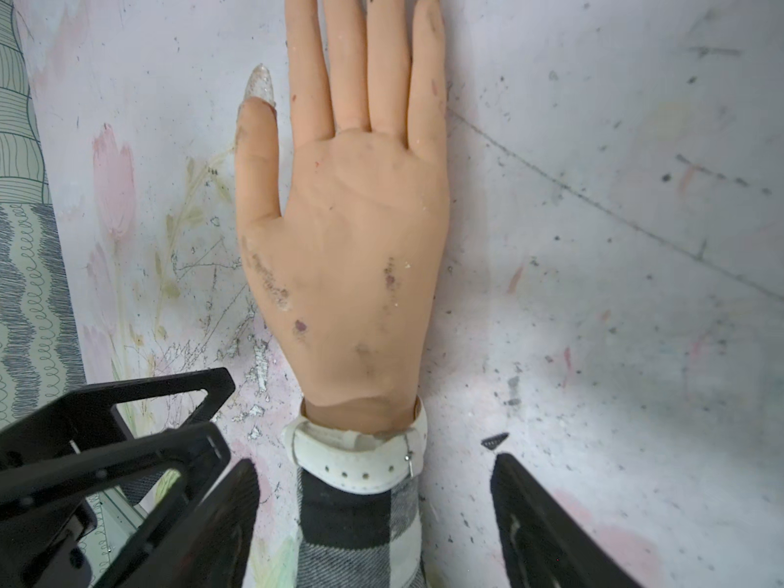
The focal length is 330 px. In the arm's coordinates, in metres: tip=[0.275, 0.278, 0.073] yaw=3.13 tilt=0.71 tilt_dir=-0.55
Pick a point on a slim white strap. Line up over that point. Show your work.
Slim white strap: pixel (361, 464)
Spot straight below the gripper: (455, 399)
Error right in the picture ≈ -0.015 m
Error up in the picture ≈ -0.009 m
Picture right, in the arm's axes = (cos(yaw), sin(yaw)) = (cos(3.13), sin(3.13)) = (-1.000, 0.012)
Picture up, in the arm's axes = (-sin(yaw), cos(yaw)) = (-0.012, -1.000)
Move = error right × picture right + error up × picture up = -0.015 × (-1.000, 0.012) + (-0.009) × (-0.012, -1.000) = (0.015, 0.009) m
New position = tip + move = (0.275, 0.278) + (0.015, 0.009) = (0.290, 0.287) m
Distance to move = √(0.015² + 0.009²) = 0.017 m
Lined up to begin with (within 0.02 m)? 0.017 < 0.02, so yes
